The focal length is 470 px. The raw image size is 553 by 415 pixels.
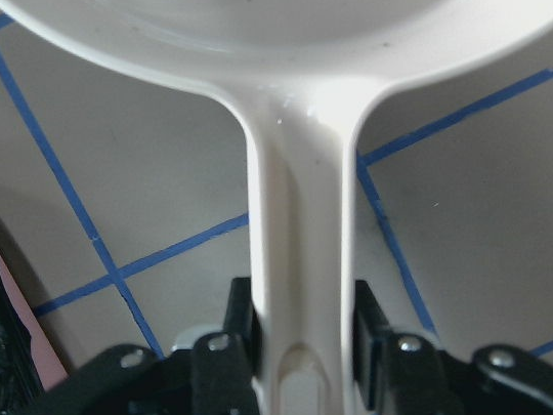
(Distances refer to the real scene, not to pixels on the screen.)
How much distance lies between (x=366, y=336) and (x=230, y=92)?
0.272 ft

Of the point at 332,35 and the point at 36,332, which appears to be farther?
the point at 36,332

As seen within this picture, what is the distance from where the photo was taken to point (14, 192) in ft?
1.370

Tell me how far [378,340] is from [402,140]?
31.7cm

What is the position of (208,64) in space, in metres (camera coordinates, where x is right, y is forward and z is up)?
(-0.024, 0.166, 0.051)

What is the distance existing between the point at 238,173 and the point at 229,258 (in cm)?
7.7

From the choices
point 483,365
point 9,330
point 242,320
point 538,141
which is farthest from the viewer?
point 538,141

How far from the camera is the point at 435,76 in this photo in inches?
6.07

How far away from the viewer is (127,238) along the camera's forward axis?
425 mm

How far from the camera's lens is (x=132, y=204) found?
422mm

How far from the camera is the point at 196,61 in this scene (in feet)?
0.541

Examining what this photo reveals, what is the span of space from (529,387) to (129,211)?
1.227ft

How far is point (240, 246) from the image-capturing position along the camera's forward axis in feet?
1.392

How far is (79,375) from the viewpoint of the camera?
0.100m

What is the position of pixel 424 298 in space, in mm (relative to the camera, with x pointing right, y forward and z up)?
(135, 438, -83)

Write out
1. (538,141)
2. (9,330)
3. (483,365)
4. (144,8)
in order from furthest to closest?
(538,141)
(9,330)
(144,8)
(483,365)

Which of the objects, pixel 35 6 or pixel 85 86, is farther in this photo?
pixel 85 86

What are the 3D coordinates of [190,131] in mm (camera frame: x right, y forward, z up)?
(-74, 409, 66)

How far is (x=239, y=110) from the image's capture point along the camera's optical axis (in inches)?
5.79

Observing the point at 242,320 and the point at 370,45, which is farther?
the point at 370,45

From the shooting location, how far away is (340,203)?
148mm

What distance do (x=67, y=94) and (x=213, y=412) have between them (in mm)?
391

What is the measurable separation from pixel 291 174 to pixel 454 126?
31.2 cm
